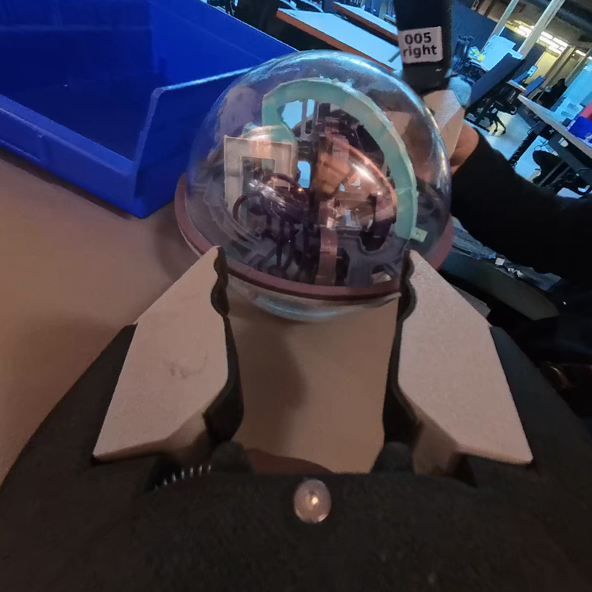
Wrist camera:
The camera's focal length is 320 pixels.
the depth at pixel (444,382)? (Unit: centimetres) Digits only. 7
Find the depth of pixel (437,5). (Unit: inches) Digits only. 9
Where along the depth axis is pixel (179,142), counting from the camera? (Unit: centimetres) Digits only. 23
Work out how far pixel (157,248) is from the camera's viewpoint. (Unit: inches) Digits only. 9
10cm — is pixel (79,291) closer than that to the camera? no
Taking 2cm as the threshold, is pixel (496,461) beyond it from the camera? yes
